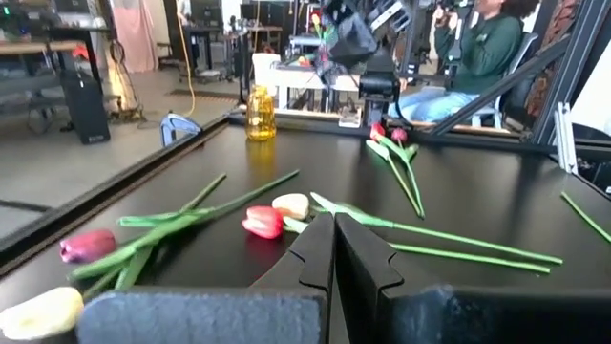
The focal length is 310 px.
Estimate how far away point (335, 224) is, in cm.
9.3
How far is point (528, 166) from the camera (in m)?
0.593
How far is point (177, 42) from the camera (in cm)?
548.0
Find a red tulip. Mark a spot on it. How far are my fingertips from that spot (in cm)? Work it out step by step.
Where the fingertips would meet: pixel (336, 228), depth: about 11.0 cm
Red tulip: pixel (263, 224), depth: about 35.6 cm
Ahead = object depth - fingertip depth = 35.6 - 11.0 = 24.6 cm
Right of the fingertips: about -6.0 cm
Down from the fingertips: about 3.8 cm
Total distance = sqrt(ahead^2 + right^2 + down^2) = sqrt(24.6^2 + (-6.0)^2 + 3.8^2) = 25.6 cm
